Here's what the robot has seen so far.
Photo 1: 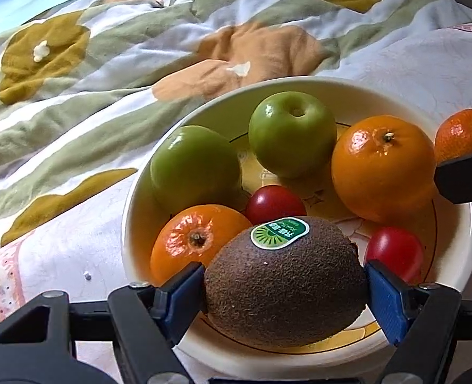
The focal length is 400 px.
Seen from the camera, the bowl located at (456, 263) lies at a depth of 17.1 centimetres.
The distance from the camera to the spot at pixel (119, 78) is 68.7 centimetres.
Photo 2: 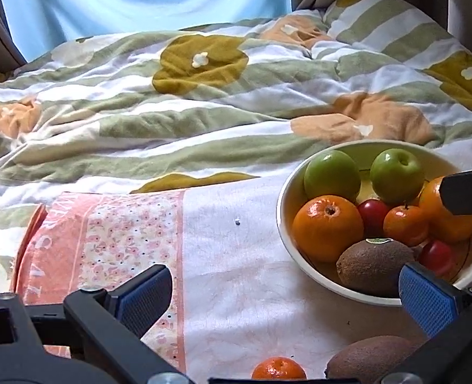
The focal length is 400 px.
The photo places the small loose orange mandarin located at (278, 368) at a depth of 24.9 centimetres.
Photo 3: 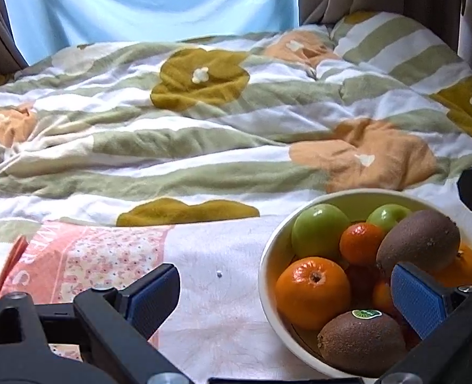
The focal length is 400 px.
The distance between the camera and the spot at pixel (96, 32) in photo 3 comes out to 142.5 centimetres.
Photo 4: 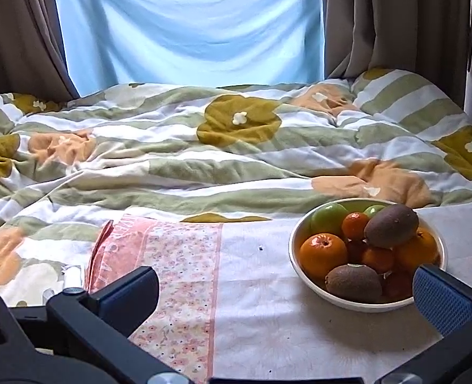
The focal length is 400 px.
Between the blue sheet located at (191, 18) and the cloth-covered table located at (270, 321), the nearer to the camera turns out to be the cloth-covered table.
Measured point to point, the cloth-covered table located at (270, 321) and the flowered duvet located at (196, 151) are 73.9 centimetres apart.
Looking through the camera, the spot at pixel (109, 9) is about 155.0 centimetres away.
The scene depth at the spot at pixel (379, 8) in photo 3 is 112.9 centimetres.
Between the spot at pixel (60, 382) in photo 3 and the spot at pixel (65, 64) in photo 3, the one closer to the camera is the spot at pixel (60, 382) in photo 3.
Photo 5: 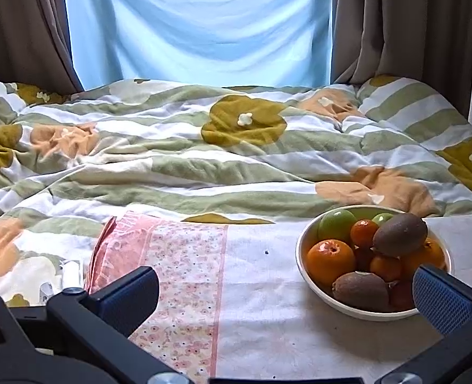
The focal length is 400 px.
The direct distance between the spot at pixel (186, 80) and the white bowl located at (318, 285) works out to 141.8 centimetres.
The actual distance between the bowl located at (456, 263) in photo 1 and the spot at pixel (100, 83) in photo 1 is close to 68.9 centimetres.
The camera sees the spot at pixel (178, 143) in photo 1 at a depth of 22.2 centimetres.
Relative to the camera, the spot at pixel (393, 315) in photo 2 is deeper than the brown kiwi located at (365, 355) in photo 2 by 5.3 centimetres.
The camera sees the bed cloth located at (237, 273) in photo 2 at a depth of 34.9 centimetres.
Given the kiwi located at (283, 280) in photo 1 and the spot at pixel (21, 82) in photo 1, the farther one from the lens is the spot at pixel (21, 82) in photo 1.
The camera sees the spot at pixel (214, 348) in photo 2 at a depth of 29.7 centimetres.
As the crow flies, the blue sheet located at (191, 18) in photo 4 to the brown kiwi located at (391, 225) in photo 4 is 144.0 centimetres.
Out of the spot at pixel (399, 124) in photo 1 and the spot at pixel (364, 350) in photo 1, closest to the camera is the spot at pixel (364, 350) in photo 1.
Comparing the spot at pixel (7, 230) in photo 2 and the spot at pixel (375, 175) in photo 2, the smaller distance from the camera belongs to the spot at pixel (375, 175) in photo 2.
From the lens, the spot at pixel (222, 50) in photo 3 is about 100.8 centimetres away.
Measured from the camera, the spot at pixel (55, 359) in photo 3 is 6.7 centimetres away.
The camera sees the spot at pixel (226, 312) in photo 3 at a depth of 33.4 centimetres.
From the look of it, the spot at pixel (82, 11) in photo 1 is 77.9 centimetres from the camera.
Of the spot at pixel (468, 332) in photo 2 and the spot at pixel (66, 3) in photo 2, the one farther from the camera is the spot at pixel (66, 3) in photo 2.
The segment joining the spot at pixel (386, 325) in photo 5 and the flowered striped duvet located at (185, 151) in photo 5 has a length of 80.5 centimetres.
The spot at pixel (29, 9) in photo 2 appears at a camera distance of 135.4 centimetres.
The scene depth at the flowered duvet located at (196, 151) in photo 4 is 111.2 centimetres.
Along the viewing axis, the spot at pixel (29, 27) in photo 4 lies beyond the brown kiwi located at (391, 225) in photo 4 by 96.6 centimetres.
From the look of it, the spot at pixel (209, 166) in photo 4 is 103.7 centimetres from the camera.
